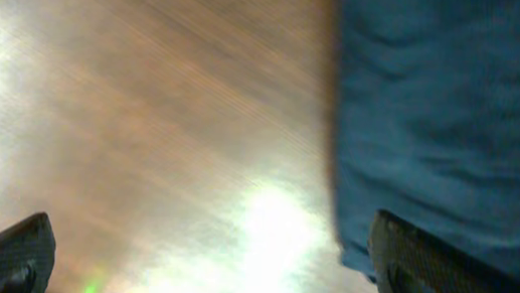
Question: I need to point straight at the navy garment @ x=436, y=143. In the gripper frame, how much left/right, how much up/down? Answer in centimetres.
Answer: In the end effector's frame, pointing the fingers straight at the navy garment @ x=436, y=143 calls for a shift of 15.3 centimetres to the right and 4.4 centimetres down.

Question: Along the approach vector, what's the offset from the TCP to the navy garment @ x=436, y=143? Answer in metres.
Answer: Close to 0.120 metres.

